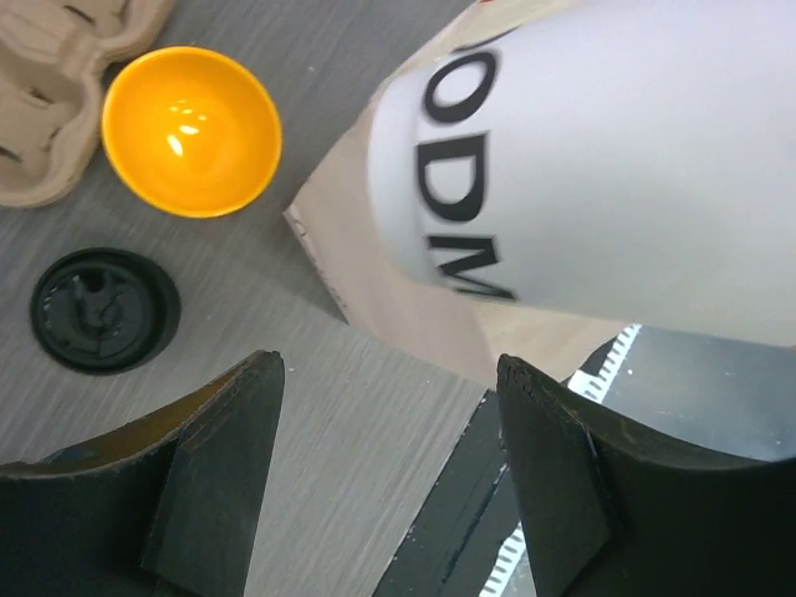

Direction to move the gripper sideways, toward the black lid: left.
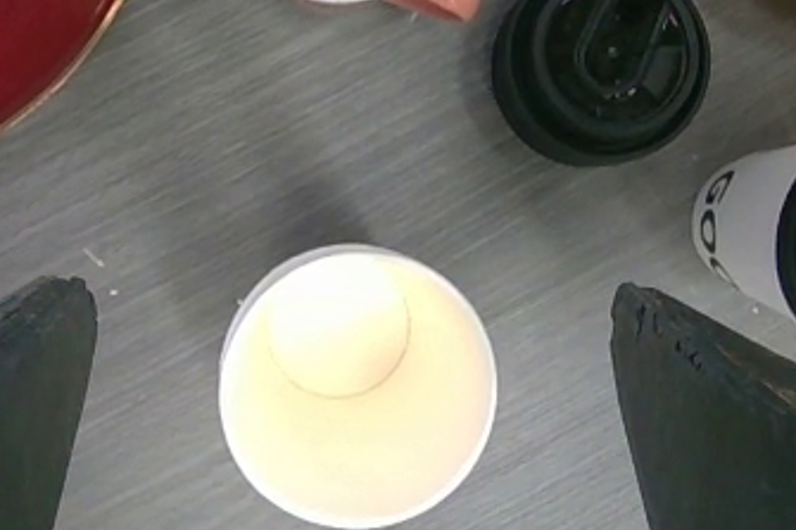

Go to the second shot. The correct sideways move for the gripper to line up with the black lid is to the right.
